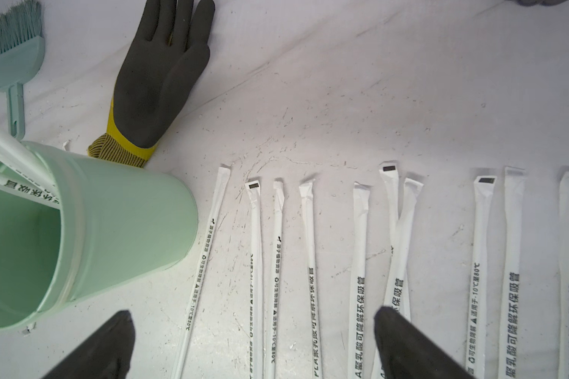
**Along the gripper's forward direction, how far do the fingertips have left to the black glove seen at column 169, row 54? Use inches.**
10.2 in

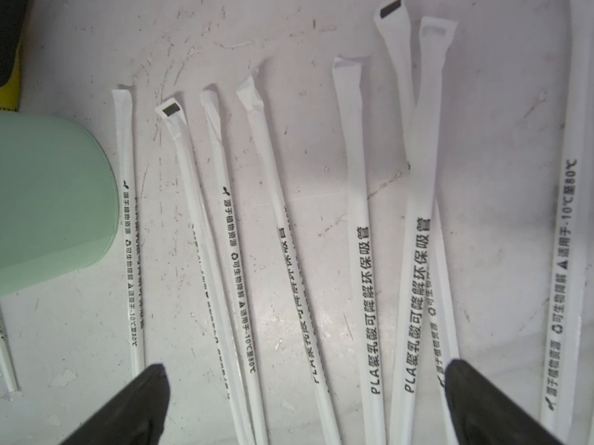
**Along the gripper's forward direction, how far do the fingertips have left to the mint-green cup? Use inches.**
2.6 in

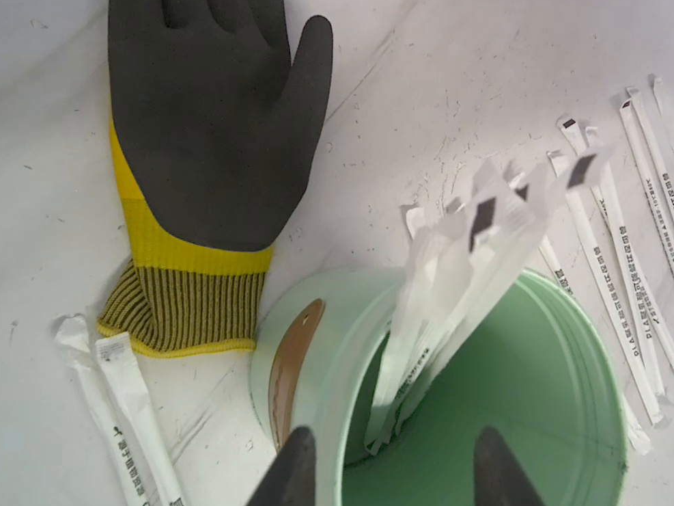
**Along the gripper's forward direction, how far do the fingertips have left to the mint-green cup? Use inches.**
3.4 in

